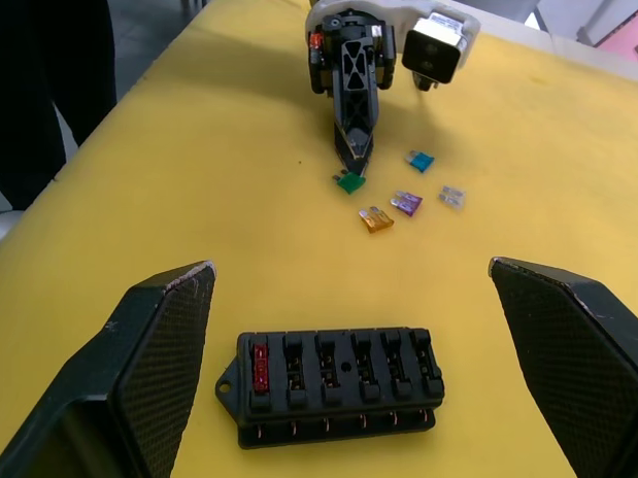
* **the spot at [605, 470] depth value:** 2.5in.
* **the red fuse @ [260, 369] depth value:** 6.6in.
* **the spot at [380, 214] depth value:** 10.4in.
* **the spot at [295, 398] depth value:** 6.3in.
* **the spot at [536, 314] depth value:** 3.3in.
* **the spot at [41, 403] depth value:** 2.2in.
